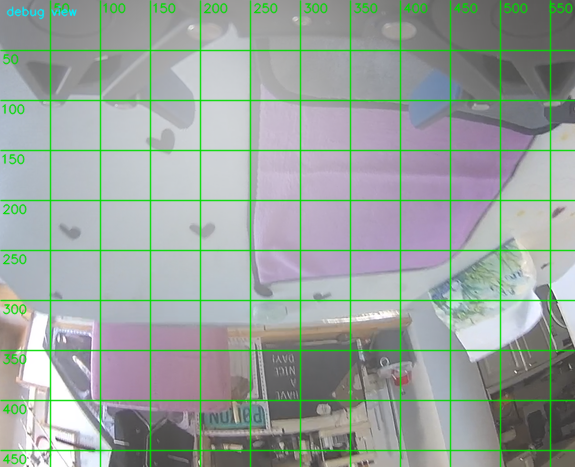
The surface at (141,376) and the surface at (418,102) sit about 1.7 m from each other.
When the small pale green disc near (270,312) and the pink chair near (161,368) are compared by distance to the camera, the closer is the small pale green disc.
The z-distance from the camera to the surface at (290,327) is 2.0 m.
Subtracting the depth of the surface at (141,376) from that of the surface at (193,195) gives -1.1 m.
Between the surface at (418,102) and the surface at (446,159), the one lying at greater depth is the surface at (446,159).
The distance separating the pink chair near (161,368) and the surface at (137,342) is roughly 0.2 m.
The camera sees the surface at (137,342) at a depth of 1.5 m.
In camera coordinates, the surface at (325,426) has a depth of 1.7 m.
